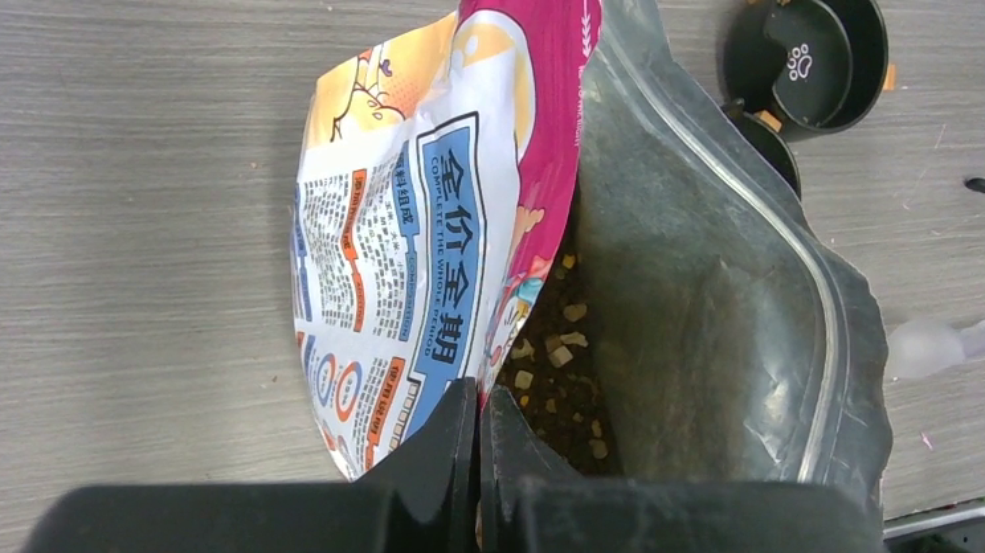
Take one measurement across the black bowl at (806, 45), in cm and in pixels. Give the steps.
Real span ≈ 13.8 cm
Opposite edges: (722, 70), (886, 70)
Apparent span = 886 - 722 = 164 px
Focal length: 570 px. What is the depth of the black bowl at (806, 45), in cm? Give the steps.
Depth = focal length × real span / apparent span = 570 × 13.8 / 164 = 48.0 cm
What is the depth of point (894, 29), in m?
0.538
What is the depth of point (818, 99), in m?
0.492
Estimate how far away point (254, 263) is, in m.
0.398
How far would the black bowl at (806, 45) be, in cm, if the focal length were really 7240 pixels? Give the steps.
Depth = focal length × real span / apparent span = 7240 × 13.8 / 164 = 609.2 cm
